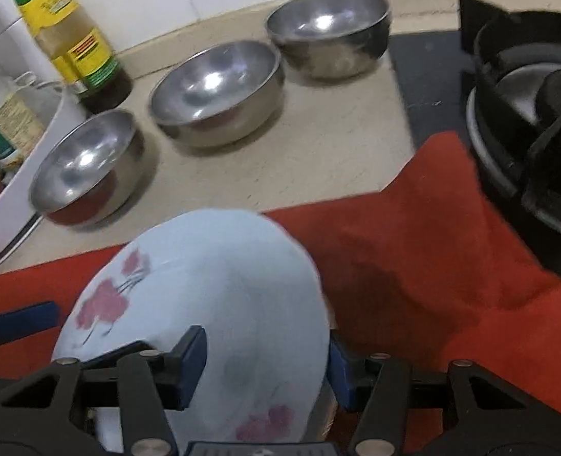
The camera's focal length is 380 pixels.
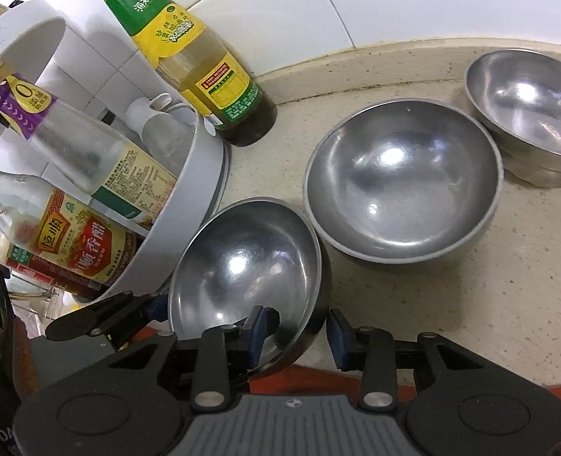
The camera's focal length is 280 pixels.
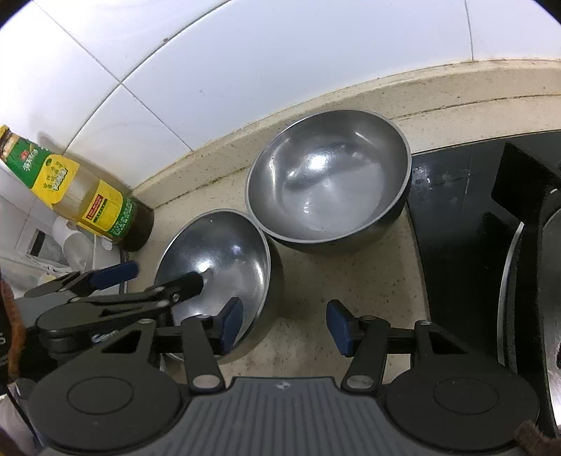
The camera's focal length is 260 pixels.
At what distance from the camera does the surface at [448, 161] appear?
The depth is 177 mm.
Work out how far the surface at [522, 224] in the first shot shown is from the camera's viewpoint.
199 mm from the camera.
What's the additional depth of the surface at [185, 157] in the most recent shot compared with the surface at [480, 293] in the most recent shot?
The surface at [185, 157] in the most recent shot is farther by 163 mm.
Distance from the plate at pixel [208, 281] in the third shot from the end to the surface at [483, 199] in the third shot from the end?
Estimated: 142 mm.
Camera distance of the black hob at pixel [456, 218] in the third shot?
Close to 158 mm.
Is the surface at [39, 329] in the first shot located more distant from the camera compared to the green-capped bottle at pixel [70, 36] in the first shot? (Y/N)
N
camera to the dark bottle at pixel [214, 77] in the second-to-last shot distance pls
Approximately 250 mm.
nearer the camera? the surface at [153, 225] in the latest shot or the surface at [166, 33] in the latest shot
The surface at [166, 33] in the latest shot, it seems.
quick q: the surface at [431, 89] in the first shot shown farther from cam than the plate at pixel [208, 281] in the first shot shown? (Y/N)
Y
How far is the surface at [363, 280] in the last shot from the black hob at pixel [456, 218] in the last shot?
Somewhere around 83 mm.
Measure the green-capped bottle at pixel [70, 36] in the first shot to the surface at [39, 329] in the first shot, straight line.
332 mm or so.
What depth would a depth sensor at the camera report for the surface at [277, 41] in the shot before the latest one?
It's 266 mm away.
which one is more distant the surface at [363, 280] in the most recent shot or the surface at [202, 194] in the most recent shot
The surface at [202, 194] in the most recent shot is further.
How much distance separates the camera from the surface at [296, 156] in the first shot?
289 mm.
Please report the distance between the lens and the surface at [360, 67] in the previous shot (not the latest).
The camera is 253 mm from the surface at [360, 67] in the previous shot (not the latest).
